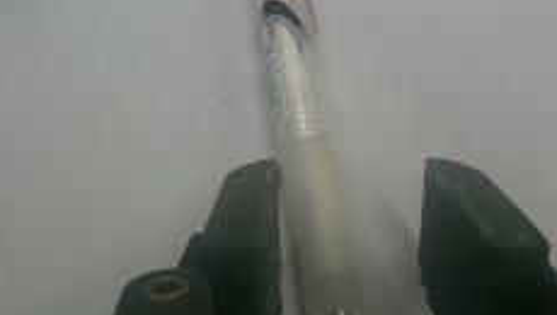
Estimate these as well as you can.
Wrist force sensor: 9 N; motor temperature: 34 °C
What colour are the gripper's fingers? Black or very dark grey
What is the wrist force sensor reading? The wrist force sensor reads 9 N.
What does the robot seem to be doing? Picking up a pen
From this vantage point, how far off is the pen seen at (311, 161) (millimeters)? approx. 102 millimeters
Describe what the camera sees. A clear pen with a frosted grip lies on a plain, light grey surface. Two dark gripper fingers reach in from the bottom of the view, one on each side of the pen. Nothing else is on the surface.
